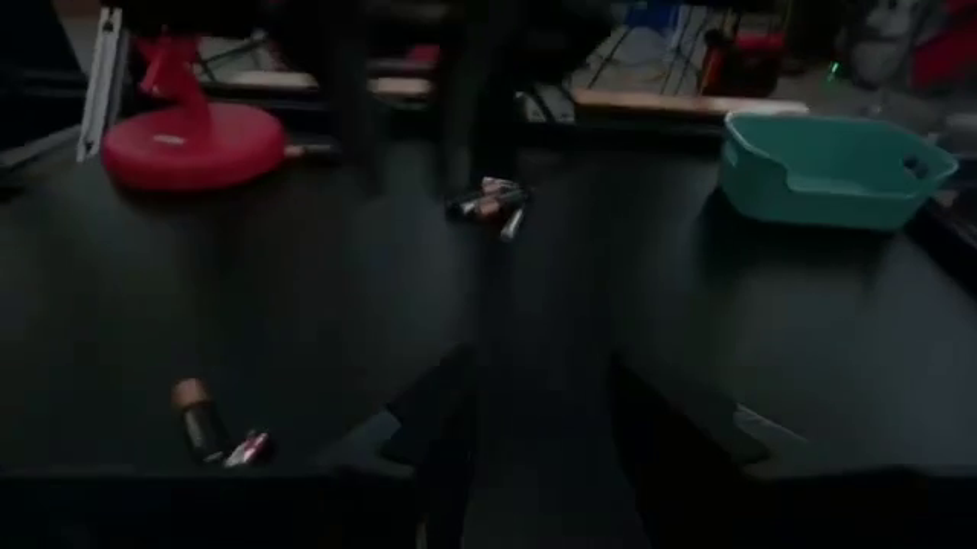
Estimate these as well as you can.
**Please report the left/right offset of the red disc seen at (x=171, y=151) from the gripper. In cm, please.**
left 27.2 cm

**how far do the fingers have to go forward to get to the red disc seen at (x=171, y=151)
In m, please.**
approximately 0.314 m

